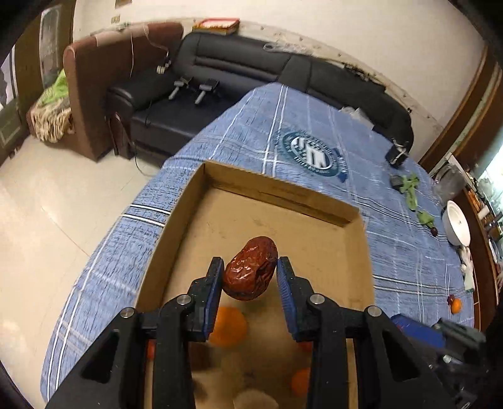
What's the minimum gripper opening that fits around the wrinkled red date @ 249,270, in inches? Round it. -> 1 inch
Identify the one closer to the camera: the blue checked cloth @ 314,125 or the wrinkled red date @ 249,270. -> The wrinkled red date
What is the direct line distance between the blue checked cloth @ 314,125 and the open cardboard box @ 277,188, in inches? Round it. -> 11 inches
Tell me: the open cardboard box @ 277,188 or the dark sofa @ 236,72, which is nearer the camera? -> The open cardboard box
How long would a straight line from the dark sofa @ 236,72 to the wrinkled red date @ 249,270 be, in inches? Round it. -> 52 inches
